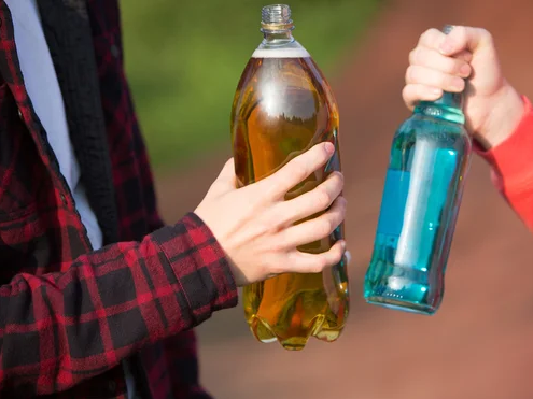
| longest extent of the blue liquid bottle located at (420, 207) | 11 in |
| the shirt cuff located at (199, 267) camera range | 37 in |
| the blue liquid bottle located at (420, 207) width | 3 in |
| the blue liquid bottle located at (420, 207) distance to camera | 41 in |
| true distance the blue liquid bottle located at (420, 207) to the shirt cuff located at (199, 267) | 9 in |
